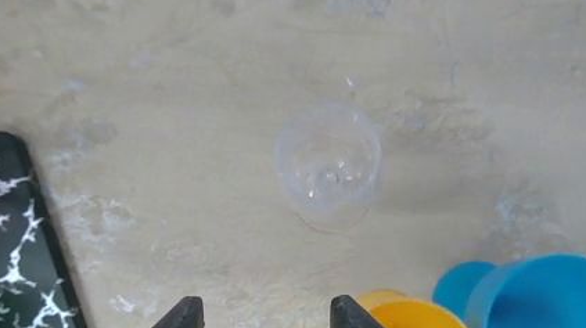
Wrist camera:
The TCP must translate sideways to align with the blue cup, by 187 mm right.
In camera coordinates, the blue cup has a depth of 355 mm.
